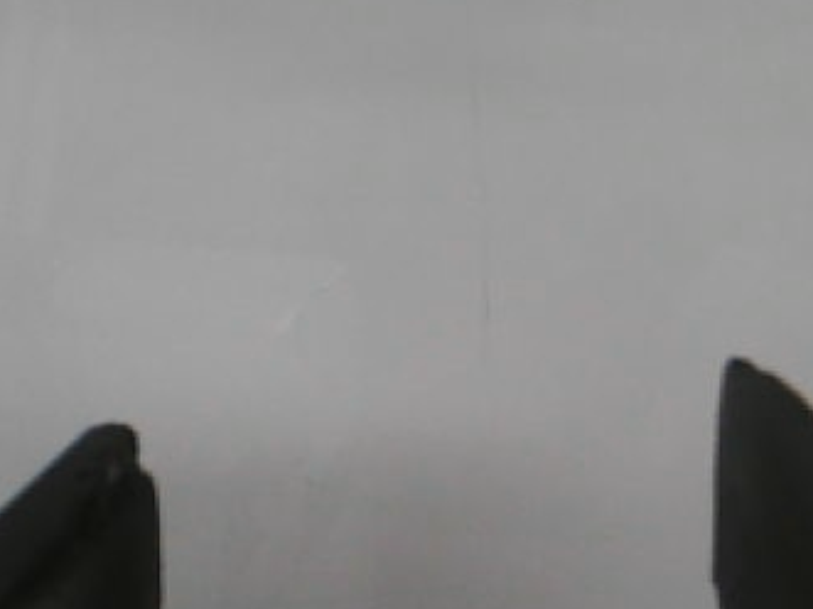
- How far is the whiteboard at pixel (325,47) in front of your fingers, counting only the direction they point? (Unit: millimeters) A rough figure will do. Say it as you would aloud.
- One hundred ninety-seven millimetres
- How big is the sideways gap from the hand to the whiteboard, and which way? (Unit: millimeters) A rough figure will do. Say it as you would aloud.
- Left by twenty-eight millimetres
